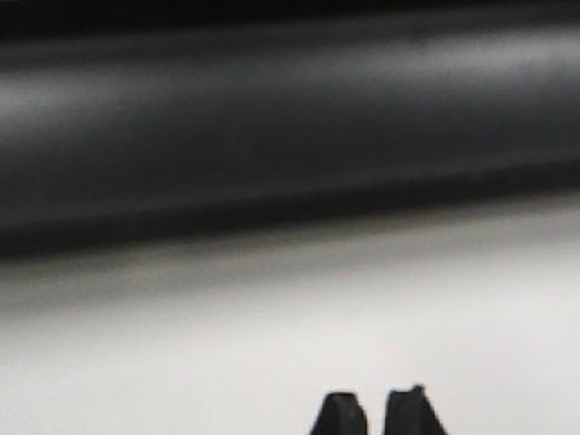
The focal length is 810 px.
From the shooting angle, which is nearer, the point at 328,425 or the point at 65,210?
the point at 328,425

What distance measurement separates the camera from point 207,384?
0.474m

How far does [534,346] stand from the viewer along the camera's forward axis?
490mm

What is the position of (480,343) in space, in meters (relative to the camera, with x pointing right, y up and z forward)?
(0.115, -0.077, 0.486)

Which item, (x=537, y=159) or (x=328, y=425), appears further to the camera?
(x=537, y=159)

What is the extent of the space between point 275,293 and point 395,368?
3.45 inches

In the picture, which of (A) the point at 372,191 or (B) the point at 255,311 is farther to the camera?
(B) the point at 255,311

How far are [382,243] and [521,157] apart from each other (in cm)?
10.4

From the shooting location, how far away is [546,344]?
19.33 inches

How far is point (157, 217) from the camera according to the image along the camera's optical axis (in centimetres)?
38.6

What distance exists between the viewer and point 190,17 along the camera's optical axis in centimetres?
38.5

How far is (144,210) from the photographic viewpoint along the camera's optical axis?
385mm

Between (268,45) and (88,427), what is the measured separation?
0.238 m

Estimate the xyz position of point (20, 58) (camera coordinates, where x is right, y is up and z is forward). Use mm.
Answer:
(-119, 71, 381)

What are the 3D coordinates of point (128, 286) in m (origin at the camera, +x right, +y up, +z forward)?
(-0.087, -0.038, 0.456)

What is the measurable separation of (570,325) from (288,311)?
0.577ft

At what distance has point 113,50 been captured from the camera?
0.383m

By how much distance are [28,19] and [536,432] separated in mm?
373

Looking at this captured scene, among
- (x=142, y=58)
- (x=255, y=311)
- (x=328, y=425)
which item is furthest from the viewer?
(x=255, y=311)

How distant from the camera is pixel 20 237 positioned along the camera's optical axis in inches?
15.13

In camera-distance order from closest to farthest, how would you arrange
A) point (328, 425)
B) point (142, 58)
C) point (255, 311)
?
point (328, 425) → point (142, 58) → point (255, 311)

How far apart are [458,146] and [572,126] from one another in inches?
2.36

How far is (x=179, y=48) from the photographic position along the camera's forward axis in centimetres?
38.5
